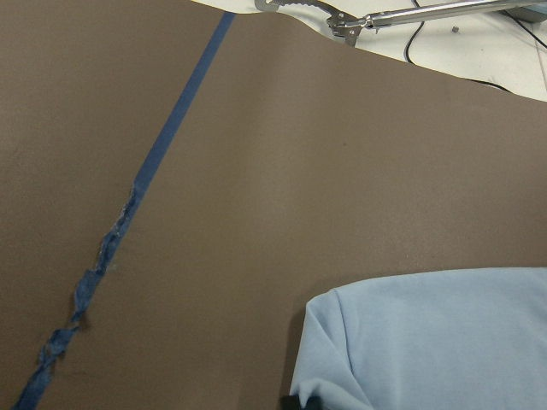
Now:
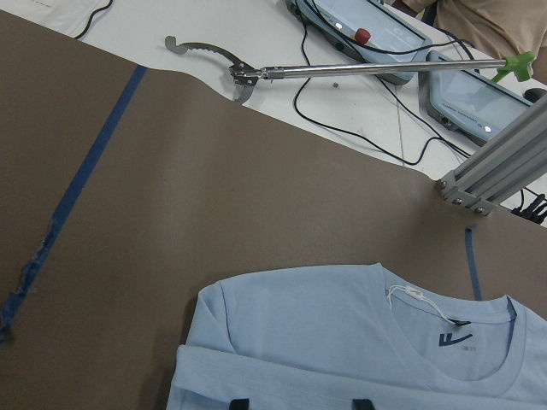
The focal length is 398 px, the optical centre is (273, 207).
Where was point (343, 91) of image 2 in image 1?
[465, 36]
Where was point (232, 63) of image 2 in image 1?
[329, 15]
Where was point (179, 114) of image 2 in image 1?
[274, 60]
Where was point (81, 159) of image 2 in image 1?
[165, 115]
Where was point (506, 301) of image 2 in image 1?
out of view
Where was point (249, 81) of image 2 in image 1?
[352, 32]
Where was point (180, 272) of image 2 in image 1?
[286, 245]
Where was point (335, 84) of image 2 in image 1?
[454, 29]
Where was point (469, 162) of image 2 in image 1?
out of view
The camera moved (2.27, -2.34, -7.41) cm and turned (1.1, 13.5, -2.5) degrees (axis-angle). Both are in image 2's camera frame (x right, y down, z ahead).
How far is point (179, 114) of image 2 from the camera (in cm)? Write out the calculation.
Same point in image 1: (274, 60)
Lens distortion: small
Without the rotation = (274, 60) rotated by (-1.1, -13.5, 2.5) degrees = (185, 63)
Disparity in y = 63 - 114 = -51 px
Pixels from centre = 63 - 207 = -144 px
Depth = (focal length * move down - pixels from centre * move ahead) / disparity = (398 * (-2.34) - (-144) * (-7.41)) / (-51) = (-931.32 - 1067.04) / (-51) = -1998.36 / (-51) = 39.2 cm
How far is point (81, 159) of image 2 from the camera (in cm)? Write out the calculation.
Same point in image 1: (165, 115)
Lens distortion: small
Without the rotation = (165, 115) rotated by (-1.1, -13.5, 2.5) degrees = (61, 107)
Disparity in y = 107 - 159 = -52 px
Pixels from centre = 107 - 207 = -100 px
Depth = (focal length * move down - pixels from centre * move ahead) / disparity = (398 * (-2.34) - (-100) * (-7.41)) / (-52) = (-931.32 - 741) / (-52) = -1672.32 / (-52) = 32.2 cm
